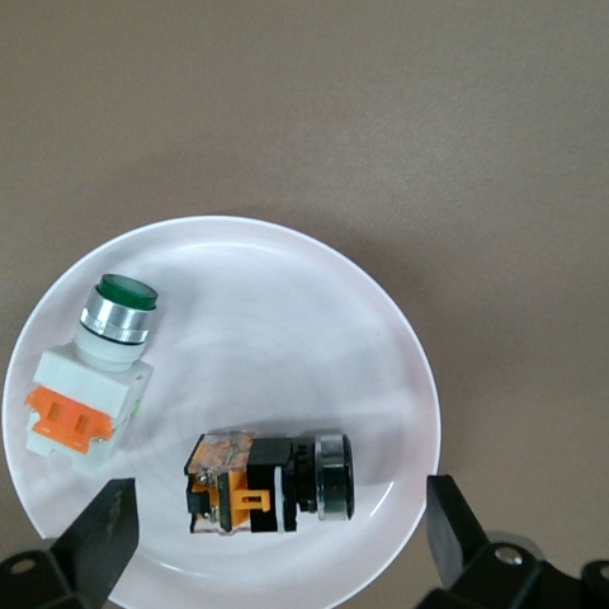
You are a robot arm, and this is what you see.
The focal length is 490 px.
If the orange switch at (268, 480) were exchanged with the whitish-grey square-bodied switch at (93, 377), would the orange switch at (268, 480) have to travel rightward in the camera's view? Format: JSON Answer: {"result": "no"}
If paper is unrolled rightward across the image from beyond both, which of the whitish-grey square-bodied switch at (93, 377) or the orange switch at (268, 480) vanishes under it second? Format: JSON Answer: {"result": "the orange switch"}
